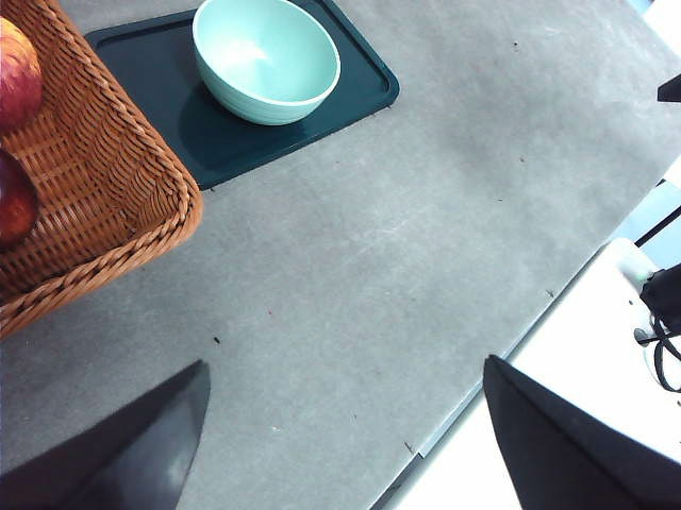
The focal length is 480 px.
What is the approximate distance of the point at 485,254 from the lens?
0.464 meters

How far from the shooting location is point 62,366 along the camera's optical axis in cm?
29.6

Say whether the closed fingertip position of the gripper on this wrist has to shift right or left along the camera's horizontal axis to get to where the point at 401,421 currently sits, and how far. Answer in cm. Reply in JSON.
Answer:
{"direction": "right", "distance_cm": 3.9}

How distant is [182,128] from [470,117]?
0.313 meters

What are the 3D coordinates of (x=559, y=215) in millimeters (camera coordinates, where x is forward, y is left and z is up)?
(528, -229, 44)

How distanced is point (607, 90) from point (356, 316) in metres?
0.536

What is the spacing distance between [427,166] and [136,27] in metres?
0.290

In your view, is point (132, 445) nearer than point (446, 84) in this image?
Yes

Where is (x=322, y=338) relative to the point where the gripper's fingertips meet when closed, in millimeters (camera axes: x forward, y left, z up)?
(243, 20, -33)

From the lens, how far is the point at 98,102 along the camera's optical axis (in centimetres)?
31.9

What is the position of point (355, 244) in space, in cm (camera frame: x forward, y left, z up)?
(41.3, -0.6, 0.9)

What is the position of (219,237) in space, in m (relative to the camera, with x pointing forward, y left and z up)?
(0.369, 0.098, 0.014)

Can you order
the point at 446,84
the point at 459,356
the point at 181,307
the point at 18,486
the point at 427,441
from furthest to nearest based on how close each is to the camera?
the point at 446,84 → the point at 459,356 → the point at 427,441 → the point at 181,307 → the point at 18,486

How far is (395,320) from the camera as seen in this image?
0.396m

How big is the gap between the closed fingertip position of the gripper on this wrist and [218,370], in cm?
23.0

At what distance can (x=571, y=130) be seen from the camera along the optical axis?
60.5 cm

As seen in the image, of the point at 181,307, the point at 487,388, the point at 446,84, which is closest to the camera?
the point at 487,388

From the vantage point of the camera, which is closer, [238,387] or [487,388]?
[487,388]

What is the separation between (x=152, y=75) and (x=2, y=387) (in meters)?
0.261

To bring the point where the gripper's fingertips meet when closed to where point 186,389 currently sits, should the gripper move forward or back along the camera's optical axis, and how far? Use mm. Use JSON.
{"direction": "back", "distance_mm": 18}

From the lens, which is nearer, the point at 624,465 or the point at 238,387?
the point at 624,465

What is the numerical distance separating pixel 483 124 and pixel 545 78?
0.159 m

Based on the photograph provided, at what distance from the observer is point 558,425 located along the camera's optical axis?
0.086 metres

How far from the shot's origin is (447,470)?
1.184 feet

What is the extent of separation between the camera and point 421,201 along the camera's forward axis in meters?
0.462

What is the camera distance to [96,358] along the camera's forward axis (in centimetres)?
30.5

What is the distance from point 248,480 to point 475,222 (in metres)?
0.308
